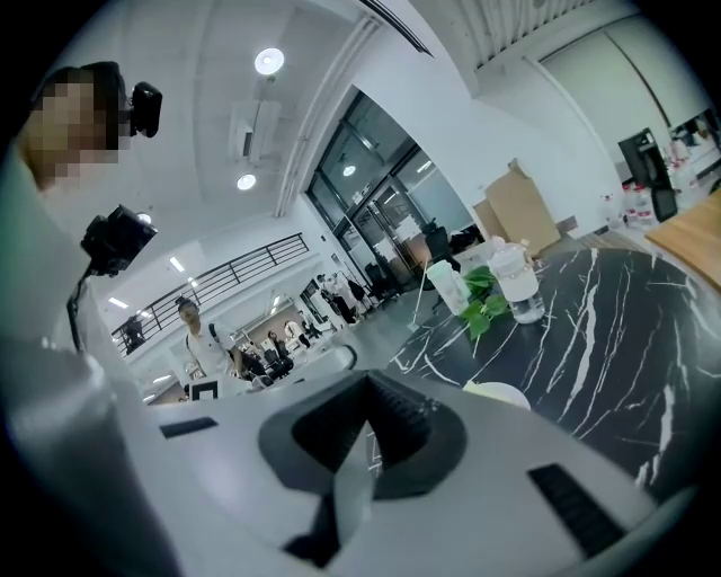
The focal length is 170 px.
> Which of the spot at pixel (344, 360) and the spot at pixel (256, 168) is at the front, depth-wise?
spot at pixel (344, 360)
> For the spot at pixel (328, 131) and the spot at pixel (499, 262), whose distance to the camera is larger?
spot at pixel (328, 131)
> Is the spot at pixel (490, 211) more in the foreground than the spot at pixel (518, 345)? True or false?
False.
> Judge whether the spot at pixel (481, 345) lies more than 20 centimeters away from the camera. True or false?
True.
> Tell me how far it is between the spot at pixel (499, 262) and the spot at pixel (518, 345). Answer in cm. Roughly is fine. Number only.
18
